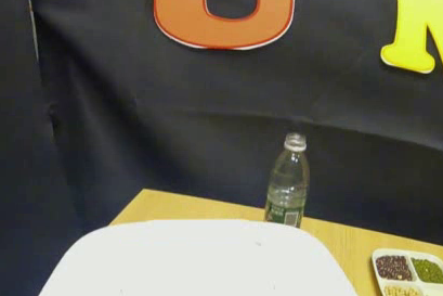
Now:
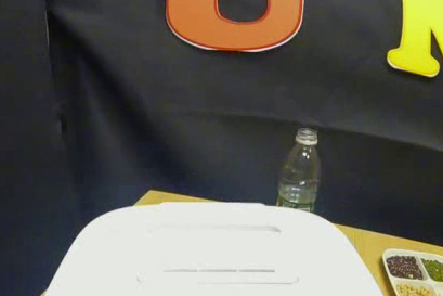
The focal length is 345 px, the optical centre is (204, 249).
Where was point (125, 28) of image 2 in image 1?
[112, 28]
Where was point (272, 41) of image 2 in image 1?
[262, 38]
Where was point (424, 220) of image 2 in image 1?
[416, 217]
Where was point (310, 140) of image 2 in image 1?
[298, 145]
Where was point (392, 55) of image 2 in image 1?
[386, 52]
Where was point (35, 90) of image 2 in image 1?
[24, 93]
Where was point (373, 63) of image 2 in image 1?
[366, 59]
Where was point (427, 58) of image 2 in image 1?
[422, 53]
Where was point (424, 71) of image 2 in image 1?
[418, 67]
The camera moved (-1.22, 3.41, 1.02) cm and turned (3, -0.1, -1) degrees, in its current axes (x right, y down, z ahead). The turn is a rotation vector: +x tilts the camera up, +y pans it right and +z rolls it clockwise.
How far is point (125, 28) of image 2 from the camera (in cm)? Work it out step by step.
In image 1: (112, 28)
Lens distortion: too large to triangulate
Estimated depth ≈ 54.9 cm
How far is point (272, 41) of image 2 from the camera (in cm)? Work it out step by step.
In image 1: (262, 38)
Lens distortion: too large to triangulate
Estimated depth ≈ 52.2 cm
